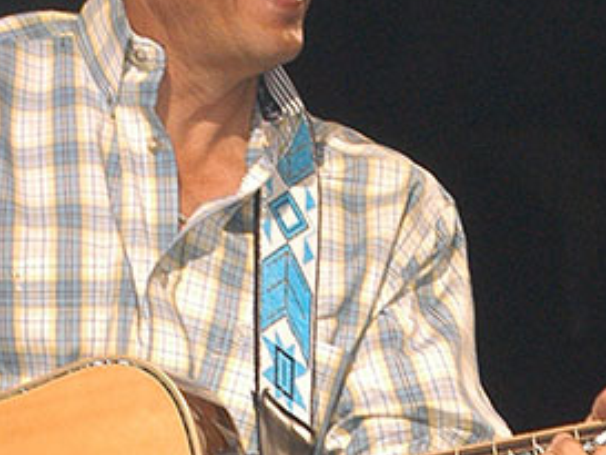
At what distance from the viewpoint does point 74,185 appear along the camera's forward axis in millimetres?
6856

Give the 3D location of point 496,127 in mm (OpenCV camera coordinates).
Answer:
(422, -218, 8925)

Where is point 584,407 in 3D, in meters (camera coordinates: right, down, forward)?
(0.61, 0.39, 8.86)

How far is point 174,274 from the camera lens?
22.6 ft

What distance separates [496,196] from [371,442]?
204cm

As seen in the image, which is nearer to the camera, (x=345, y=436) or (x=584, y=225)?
(x=345, y=436)

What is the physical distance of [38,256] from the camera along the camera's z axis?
6751mm

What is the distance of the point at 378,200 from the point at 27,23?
696 millimetres

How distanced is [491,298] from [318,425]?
205 centimetres

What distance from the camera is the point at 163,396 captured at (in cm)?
609

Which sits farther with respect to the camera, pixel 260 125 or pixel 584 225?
pixel 584 225

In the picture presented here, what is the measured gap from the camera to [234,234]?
276 inches

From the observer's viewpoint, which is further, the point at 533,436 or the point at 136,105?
the point at 136,105

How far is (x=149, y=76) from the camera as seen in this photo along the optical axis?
7.00 m

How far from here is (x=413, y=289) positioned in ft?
24.1

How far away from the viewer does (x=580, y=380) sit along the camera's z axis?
8940 mm

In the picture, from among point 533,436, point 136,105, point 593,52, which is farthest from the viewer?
point 593,52

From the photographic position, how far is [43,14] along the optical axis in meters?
7.27

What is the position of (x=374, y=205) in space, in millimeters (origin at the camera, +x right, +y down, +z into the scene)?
(126, -39, 7253)

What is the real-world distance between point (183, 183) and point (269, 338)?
38 cm

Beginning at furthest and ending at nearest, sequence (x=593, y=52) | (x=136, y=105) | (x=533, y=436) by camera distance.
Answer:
(x=593, y=52) → (x=136, y=105) → (x=533, y=436)

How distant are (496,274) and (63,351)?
244 centimetres

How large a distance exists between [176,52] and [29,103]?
29 centimetres
